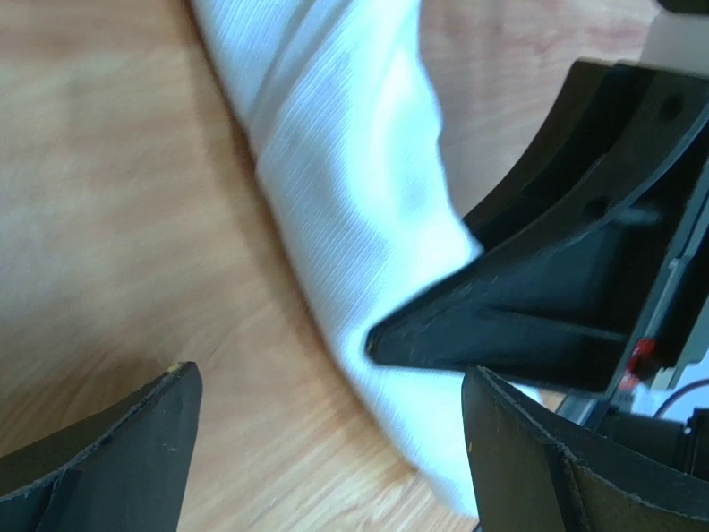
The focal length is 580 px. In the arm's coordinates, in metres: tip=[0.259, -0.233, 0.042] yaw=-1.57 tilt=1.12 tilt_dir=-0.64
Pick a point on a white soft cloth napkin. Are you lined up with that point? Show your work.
White soft cloth napkin: at (311, 40)
Going straight down, the gripper lands at: (234, 366)
Offset right in the picture ≈ -0.001 m
Offset up in the picture ≈ 0.087 m
Picture right, in the arm's axes = (cos(yaw), sin(yaw)) = (cos(-1.57), sin(-1.57)) = (0.001, -1.000)
Picture up, in the arm's axes = (-sin(yaw), cos(yaw)) = (1.000, 0.001)
Move = offset right * picture right + offset up * picture up = -0.001 * (0.001, -1.000) + 0.087 * (1.000, 0.001) = (0.087, 0.001) m
Target = tip + move = (0.259, -0.233) + (0.087, 0.001) = (0.346, -0.232) m
Length of the move = sqrt(0.087^2 + 0.001^2) = 0.087 m
Lined up (within 0.02 m)? 0.087 >= 0.02, so no
